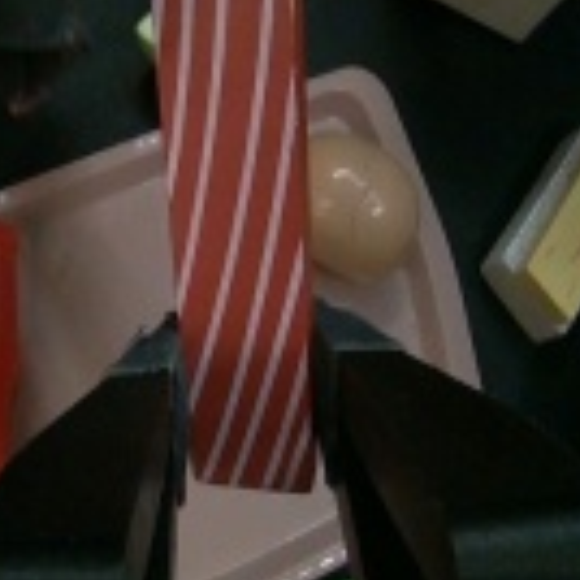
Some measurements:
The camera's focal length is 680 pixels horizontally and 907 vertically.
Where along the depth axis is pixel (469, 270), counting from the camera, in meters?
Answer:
0.357 m from the camera.
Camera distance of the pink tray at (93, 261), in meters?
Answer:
I'd estimate 0.309 m.
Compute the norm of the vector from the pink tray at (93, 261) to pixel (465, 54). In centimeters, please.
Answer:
They're about 21.8 cm apart.
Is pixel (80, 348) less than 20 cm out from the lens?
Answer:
nope
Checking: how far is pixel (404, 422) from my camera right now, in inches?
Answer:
About 3.8 in from the camera.
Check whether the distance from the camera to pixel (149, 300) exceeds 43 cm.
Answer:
nope
